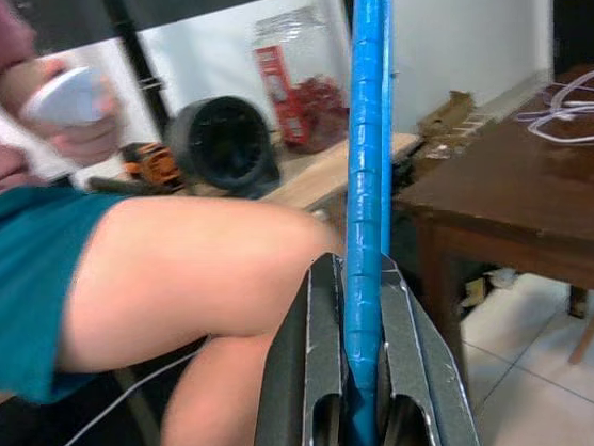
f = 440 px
Tell me if the point at <316, 286> is beyond 20 cm from the camera. Reply YES or NO.
NO
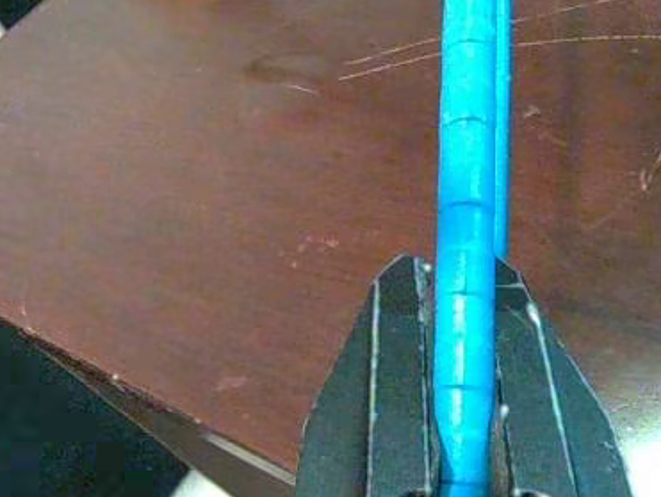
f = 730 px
Tell me if the point at <603, 282> is beyond 9 cm from the camera. Reply YES or NO.
YES
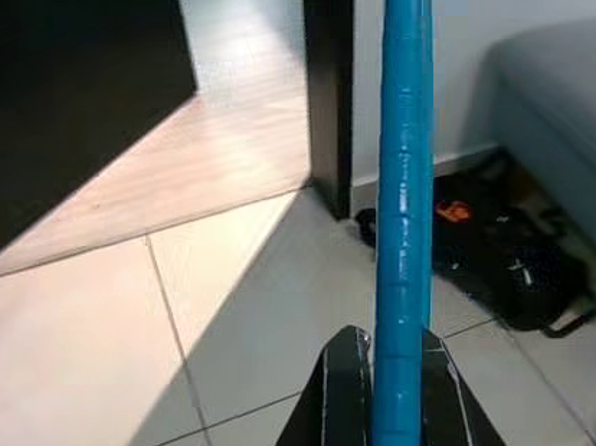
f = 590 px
Tell me if the point at <336, 125> is beyond 40 cm from the camera. Reply YES or NO.
YES
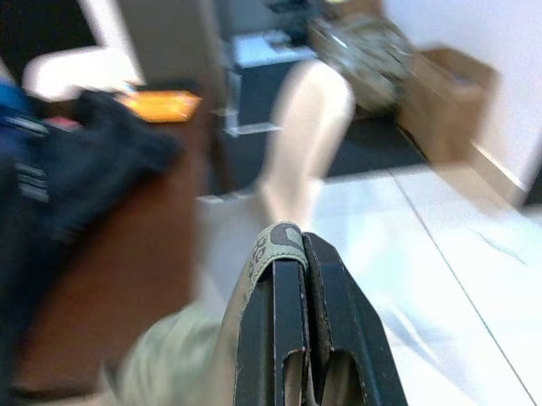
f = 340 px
Tell me if the point at <288, 326> is beyond 10 cm from the camera. Reply YES or NO.
NO
